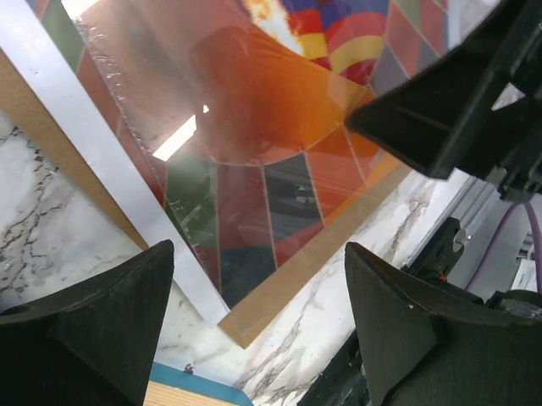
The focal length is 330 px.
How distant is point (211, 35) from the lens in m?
0.158

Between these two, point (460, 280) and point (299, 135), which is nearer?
point (299, 135)

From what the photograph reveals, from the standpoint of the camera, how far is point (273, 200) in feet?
0.692

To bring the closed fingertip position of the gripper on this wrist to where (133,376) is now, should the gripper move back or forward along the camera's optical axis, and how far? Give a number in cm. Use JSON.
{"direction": "back", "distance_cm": 4.4}

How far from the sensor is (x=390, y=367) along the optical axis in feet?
0.297

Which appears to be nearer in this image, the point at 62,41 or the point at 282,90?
the point at 62,41

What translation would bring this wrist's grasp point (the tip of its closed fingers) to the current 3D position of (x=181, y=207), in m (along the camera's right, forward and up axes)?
(-0.042, 0.026, 0.019)

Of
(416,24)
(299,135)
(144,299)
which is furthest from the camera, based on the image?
(416,24)

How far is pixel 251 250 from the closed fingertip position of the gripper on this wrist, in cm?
6.5

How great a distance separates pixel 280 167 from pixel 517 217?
1.623 feet

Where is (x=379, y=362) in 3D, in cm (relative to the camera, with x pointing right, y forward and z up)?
(3.2, 10.0, -4.7)

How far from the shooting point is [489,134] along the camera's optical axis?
234 mm

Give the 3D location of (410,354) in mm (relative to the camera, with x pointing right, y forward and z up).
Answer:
(32, 77, -35)

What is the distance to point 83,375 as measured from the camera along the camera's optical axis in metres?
0.078

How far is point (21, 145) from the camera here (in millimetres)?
130

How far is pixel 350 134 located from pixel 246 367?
18.8 centimetres

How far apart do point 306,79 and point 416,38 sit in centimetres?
11.1

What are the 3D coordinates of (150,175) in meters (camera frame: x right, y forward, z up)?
(-0.060, 0.161, 0.015)

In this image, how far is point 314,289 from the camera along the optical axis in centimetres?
26.9

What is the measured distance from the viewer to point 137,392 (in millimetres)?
108

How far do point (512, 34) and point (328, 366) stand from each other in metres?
0.297

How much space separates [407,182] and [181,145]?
220 millimetres

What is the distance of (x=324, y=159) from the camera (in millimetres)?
226

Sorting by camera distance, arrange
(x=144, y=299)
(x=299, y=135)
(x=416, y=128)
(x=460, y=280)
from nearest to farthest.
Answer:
(x=144, y=299) → (x=416, y=128) → (x=299, y=135) → (x=460, y=280)

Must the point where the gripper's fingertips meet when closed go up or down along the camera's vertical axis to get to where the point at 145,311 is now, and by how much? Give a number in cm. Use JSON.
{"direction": "down", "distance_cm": 1.7}

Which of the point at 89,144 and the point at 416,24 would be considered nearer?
the point at 89,144

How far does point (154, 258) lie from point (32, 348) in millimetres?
62
